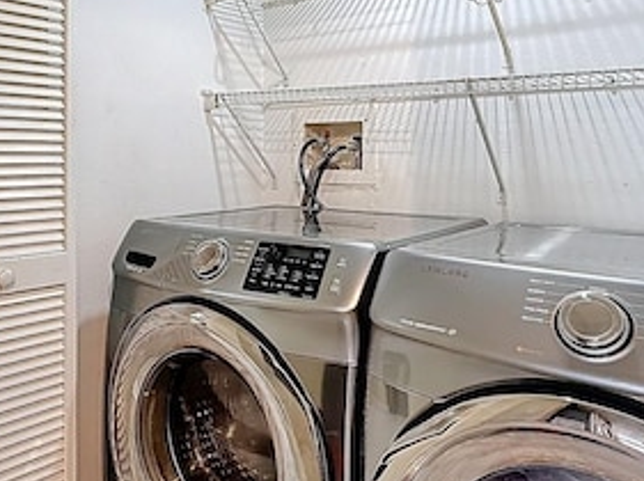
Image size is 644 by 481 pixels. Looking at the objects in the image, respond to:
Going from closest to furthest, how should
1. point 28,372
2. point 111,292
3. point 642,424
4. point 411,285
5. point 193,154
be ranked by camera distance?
point 642,424
point 411,285
point 28,372
point 111,292
point 193,154

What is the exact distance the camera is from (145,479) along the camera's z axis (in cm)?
159

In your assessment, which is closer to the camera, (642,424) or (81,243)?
(642,424)

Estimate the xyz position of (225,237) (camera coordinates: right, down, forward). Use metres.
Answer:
(-0.24, -0.01, 1.50)

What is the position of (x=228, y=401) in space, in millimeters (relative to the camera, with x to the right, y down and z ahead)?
(-255, 404, 1632)

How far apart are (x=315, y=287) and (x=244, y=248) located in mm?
219

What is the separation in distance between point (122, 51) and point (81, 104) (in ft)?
0.77

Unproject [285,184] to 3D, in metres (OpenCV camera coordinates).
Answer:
(-0.16, -0.22, 2.38)

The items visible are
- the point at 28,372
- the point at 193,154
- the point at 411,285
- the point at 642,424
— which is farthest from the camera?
the point at 193,154

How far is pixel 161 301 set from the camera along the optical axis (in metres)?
1.50

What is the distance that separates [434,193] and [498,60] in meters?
0.43

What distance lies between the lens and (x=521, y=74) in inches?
75.9

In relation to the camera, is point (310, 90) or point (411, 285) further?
point (310, 90)

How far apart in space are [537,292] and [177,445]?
3.29ft

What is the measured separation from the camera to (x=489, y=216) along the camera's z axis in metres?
2.03

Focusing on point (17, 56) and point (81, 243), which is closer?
point (17, 56)

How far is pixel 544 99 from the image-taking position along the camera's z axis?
6.29ft

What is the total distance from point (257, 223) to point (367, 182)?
549 mm

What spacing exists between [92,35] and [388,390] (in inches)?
49.4

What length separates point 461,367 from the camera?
1.16 metres

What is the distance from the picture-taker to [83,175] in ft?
5.64

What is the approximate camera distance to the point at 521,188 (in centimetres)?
197

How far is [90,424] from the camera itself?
71.8 inches
